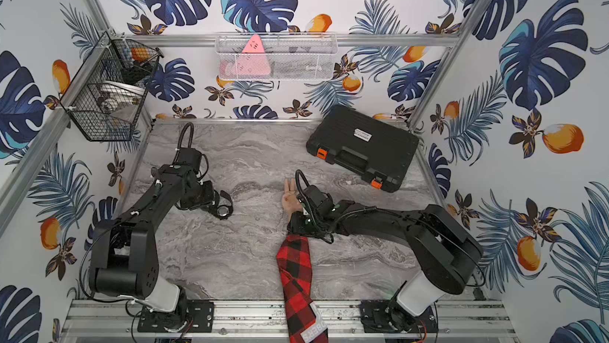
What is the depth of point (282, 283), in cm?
80.2
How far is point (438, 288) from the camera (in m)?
0.49
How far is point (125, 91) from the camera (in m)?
0.81
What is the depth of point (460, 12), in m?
0.90
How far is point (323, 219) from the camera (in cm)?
68.4
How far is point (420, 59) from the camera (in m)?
1.04
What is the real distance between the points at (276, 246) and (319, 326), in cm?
24.8
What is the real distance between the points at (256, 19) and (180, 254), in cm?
80.1
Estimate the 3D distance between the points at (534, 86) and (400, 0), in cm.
43.9
